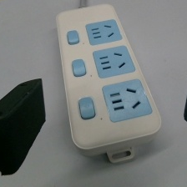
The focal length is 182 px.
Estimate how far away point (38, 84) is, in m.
0.10
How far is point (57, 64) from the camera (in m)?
0.21
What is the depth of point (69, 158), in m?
0.15
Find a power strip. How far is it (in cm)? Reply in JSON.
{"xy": [106, 76], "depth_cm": 16.1}
